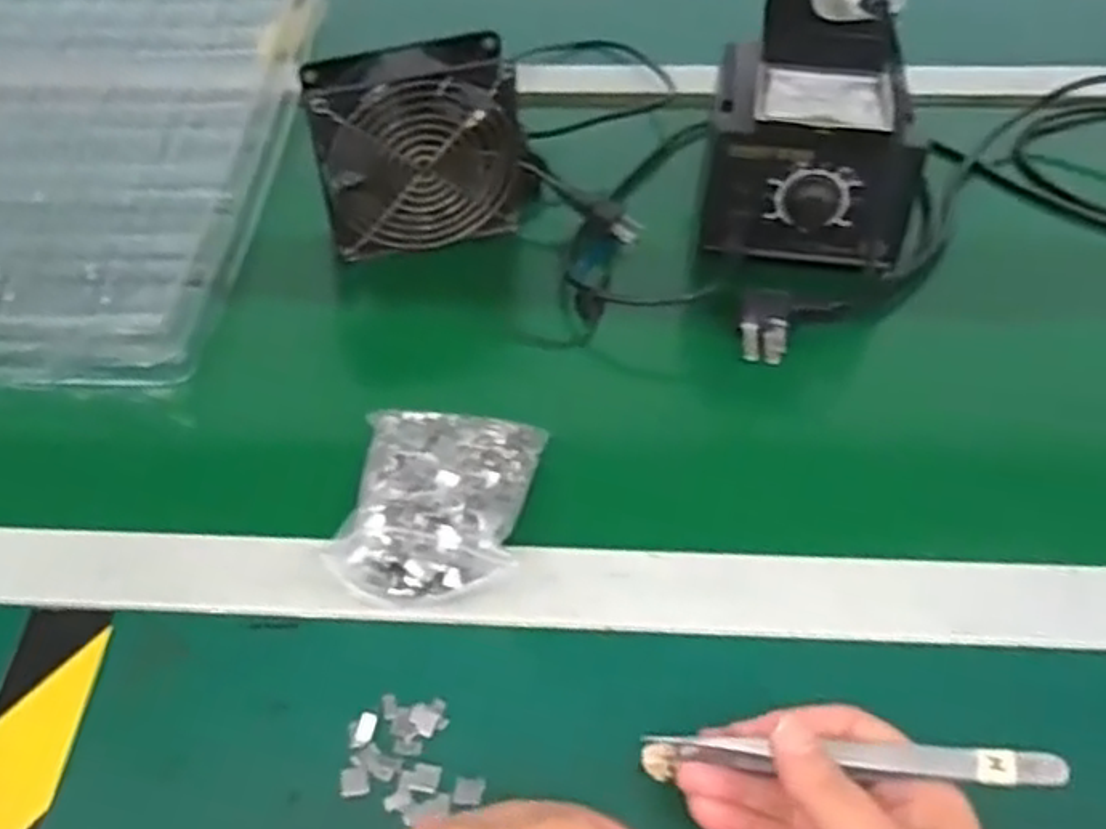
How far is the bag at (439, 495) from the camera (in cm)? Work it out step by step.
Opposite edges: (463, 415), (408, 603)
True span ≈ 9.1 cm
Apparent span = √((463 − 408)² + (603 − 415)²) = 196 px
Focal length ≈ 970 px
Distance from the camera = focal length × true span / apparent span = 970 × 9.1 / 196 = 45.0 cm
